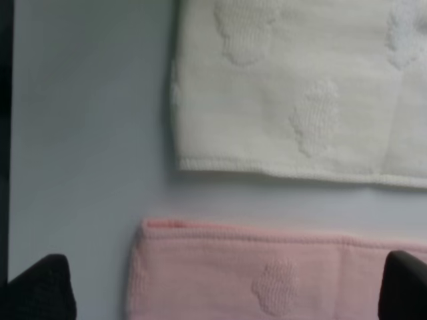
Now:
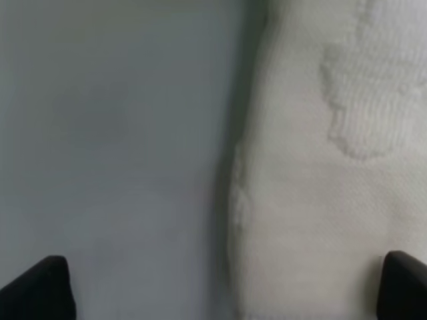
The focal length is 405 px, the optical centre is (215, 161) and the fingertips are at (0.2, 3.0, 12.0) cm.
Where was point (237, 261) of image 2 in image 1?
[176, 125]
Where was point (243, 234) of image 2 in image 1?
[178, 109]
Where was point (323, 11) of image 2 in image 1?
out of view
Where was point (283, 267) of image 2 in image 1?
[202, 128]
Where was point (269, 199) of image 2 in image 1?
[191, 88]
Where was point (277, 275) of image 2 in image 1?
[199, 132]
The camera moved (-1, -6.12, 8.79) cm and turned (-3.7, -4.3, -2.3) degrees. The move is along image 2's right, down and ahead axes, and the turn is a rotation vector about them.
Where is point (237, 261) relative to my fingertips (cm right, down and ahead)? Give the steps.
Same point in image 1: (176, 125)
Lens distortion: small
Corrected for the turn = (176, 125) rotated by (3.7, 4.3, 2.3) degrees = (208, 98)
Parallax in y = 98 - 261 = -163 px
Pixels from centre = 98 - 161 = -63 px
Depth = (focal length * move down - pixels from centre * move ahead) / parallax = (405 * (-6.12) - (-63) * 8.79) / (-163) = (-2478.6 - (-553.77)) / (-163) = -1924.83 / (-163) = 11.8 cm
Right of the camera = (x - centre x) * depth / focal length = (237 - 215) * 11.8 / 405 = 0.6 cm
Down from the camera = (y - centre y) * depth / focal length = (261 - 161) * 11.8 / 405 = 2.9 cm
Offset = (right, down, depth) - fingertips = (0.6, 2.9, 11.8) - (0.2, 3.0, 12.0) = (0.4, -0.1, -0.2) cm
If I closed now, would that point be between the fingertips? yes
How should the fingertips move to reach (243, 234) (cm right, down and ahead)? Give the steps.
Same point in image 1: (178, 109)
Lens distortion: small
Corrected for the turn = (178, 109) rotated by (3.7, 4.3, 2.3) degrees = (211, 82)
Parallax in y = 82 - 234 = -152 px
Pixels from centre = 82 - 161 = -79 px
Depth = (focal length * move down - pixels from centre * move ahead) / parallax = (405 * (-6.12) - (-79) * 8.79) / (-152) = (-2478.6 - (-694.41)) / (-152) = -1784.19 / (-152) = 11.7 cm
Right of the camera = (x - centre x) * depth / focal length = (243 - 215) * 11.7 / 405 = 0.8 cm
Down from the camera = (y - centre y) * depth / focal length = (234 - 161) * 11.7 / 405 = 2.1 cm
Offset = (right, down, depth) - fingertips = (0.8, 2.1, 11.7) - (0.2, 3.0, 12.0) = (0.6, -0.9, -0.3) cm
If I closed now, would that point be between the fingertips? yes
